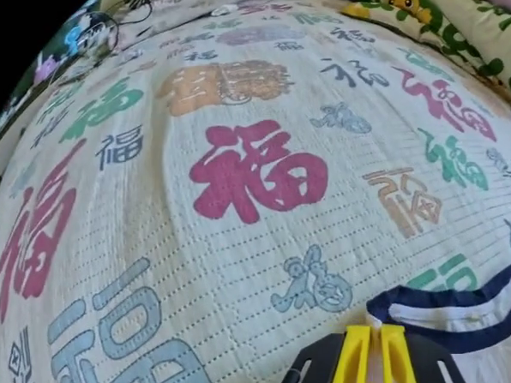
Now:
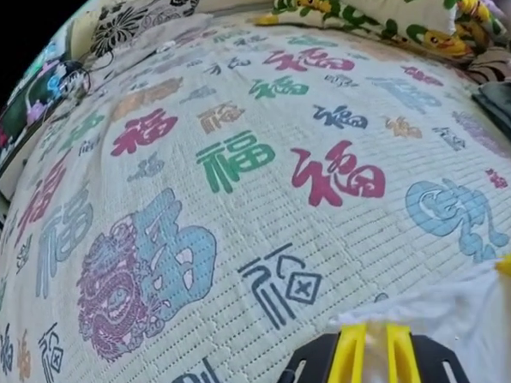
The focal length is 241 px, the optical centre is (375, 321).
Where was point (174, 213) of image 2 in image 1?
out of view
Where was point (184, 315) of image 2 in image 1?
out of view
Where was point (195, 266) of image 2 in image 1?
out of view
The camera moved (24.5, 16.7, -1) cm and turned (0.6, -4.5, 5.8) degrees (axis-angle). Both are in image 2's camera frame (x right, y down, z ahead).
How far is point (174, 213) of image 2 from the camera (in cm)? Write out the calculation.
Same point in image 1: out of view, so can't triangulate
Estimated depth ≈ 17.3 cm
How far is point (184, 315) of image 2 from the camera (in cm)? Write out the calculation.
Same point in image 1: out of view, so can't triangulate
Estimated depth ≈ 15.9 cm
